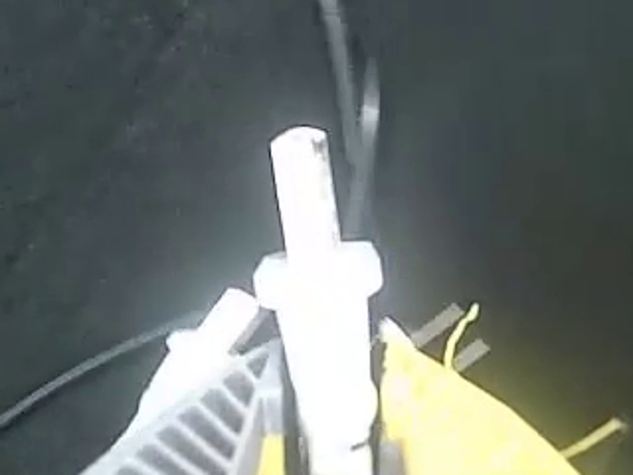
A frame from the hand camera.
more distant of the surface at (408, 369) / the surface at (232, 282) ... the surface at (232, 282)
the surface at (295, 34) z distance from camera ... 21.9 cm
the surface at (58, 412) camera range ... 21.3 cm
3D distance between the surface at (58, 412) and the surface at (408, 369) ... 11.6 cm
